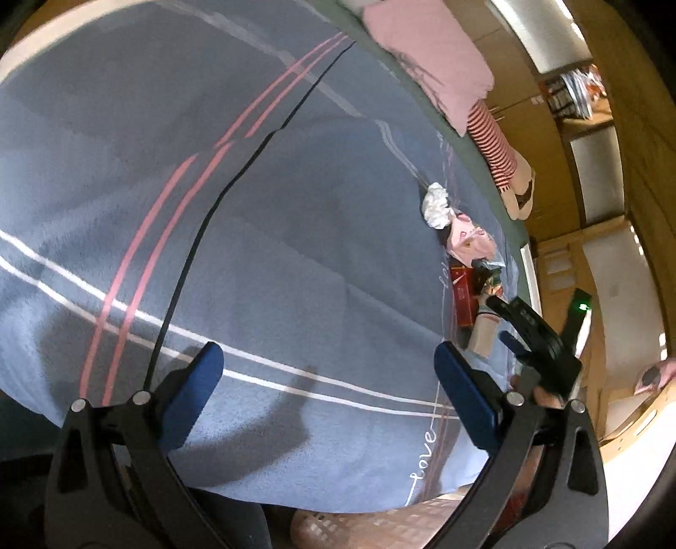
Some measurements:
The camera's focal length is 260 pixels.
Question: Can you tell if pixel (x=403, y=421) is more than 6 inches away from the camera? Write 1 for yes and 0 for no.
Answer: 1

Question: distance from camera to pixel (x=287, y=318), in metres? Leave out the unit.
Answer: 0.172

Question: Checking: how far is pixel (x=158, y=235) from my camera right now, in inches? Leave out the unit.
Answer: 5.0

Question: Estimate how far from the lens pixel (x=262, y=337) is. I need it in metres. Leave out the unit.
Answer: 0.158

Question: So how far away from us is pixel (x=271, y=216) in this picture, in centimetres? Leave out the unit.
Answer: 18.1

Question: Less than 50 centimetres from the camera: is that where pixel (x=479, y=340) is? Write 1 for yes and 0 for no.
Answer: 1

